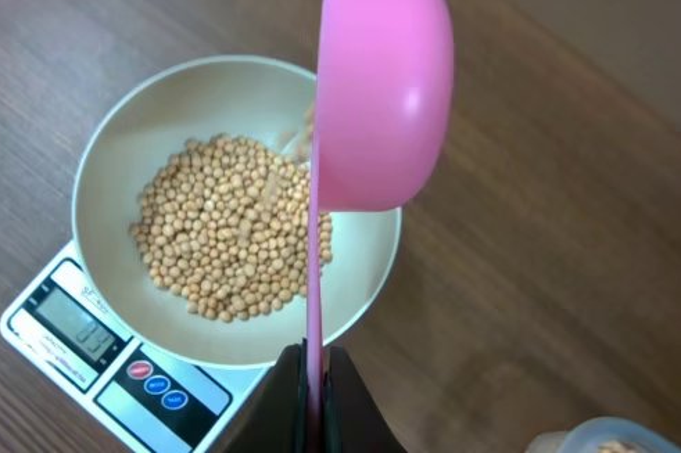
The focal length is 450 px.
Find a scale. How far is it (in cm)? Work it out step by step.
Location: (164, 402)
Opposite edges: (22, 294), (225, 425)
Size in the image = sqrt((225 - 22)**2 + (425 - 294)**2) = 242 px
Actual size ~ 15.3 cm
Depth = focal length * actual size / size in the image = 450 * 15.3 / 242 = 28.5 cm
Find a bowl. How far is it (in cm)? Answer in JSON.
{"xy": [235, 94], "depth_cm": 27.2}
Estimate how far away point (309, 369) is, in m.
0.078
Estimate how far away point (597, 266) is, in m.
0.369
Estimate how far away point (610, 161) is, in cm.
40.1
